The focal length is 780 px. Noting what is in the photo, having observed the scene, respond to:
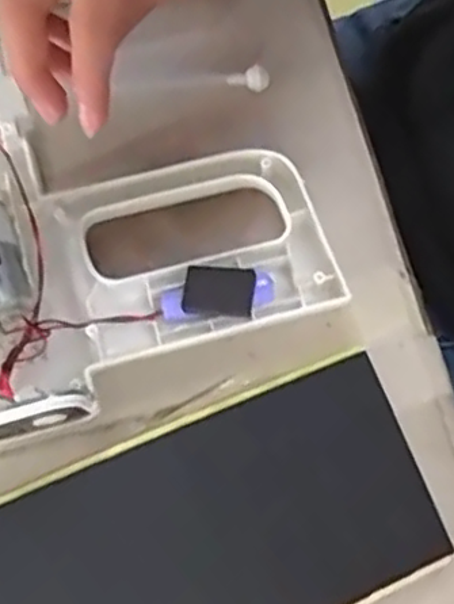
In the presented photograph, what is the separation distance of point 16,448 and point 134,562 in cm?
7.5

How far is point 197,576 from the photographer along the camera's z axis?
0.350 metres

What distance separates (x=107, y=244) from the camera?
39.1 centimetres

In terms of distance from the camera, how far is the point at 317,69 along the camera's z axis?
409 millimetres

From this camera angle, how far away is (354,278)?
382 millimetres

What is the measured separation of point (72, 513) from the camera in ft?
1.141

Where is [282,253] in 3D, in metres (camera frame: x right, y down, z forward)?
(0.027, -0.023, 0.371)

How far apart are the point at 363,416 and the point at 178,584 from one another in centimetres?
10.3

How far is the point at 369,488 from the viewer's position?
1.180 feet

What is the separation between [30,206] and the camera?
1.274 feet

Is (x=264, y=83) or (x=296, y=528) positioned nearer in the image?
(x=296, y=528)

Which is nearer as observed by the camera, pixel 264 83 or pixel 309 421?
pixel 309 421

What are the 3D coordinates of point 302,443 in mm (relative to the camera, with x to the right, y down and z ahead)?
(35, 61, 363)

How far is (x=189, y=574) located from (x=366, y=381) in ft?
0.359

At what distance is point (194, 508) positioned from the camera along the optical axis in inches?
13.98

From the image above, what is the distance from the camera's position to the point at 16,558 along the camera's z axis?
345 mm

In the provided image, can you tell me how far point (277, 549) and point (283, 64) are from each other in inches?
9.36

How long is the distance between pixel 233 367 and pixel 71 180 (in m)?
0.127

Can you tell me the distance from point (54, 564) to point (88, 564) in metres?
0.013

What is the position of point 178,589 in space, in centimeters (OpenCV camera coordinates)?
(-1.8, 11.4, 34.8)
